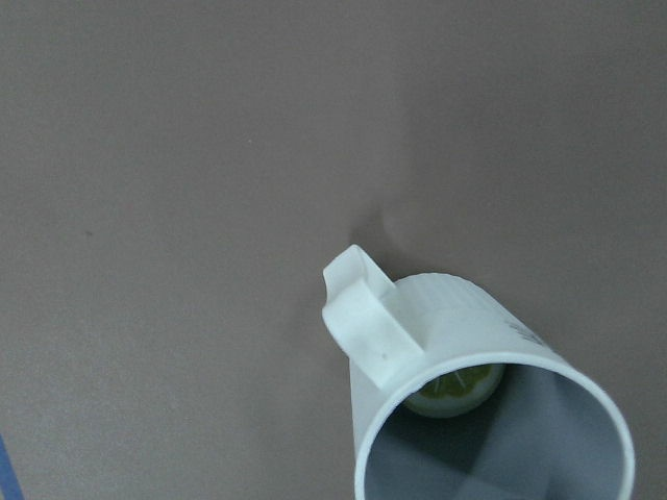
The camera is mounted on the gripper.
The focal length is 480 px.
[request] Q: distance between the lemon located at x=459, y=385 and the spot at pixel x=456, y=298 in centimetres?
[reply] 5.8
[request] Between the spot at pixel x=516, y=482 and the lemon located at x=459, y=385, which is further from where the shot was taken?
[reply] lemon located at x=459, y=385
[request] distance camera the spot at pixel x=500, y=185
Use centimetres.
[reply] 21.9
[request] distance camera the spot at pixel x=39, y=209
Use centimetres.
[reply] 21.8
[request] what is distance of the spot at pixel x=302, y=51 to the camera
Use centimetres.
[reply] 20.5
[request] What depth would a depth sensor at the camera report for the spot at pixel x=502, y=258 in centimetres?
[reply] 22.7
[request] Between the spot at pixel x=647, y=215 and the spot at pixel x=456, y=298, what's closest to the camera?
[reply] spot at pixel x=456, y=298
